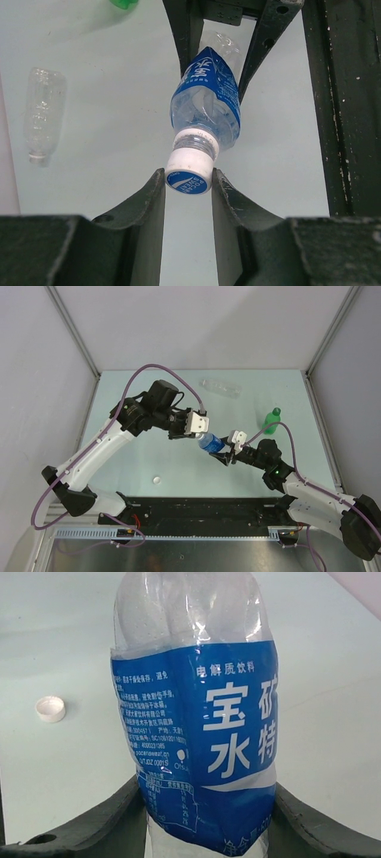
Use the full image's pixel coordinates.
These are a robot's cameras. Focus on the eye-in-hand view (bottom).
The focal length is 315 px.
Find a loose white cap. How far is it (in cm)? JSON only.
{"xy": [50, 708], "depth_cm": 37.1}
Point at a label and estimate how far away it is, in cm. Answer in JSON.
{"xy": [197, 735], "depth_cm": 8.8}
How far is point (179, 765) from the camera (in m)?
0.097
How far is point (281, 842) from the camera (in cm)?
10.3
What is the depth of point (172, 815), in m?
0.107
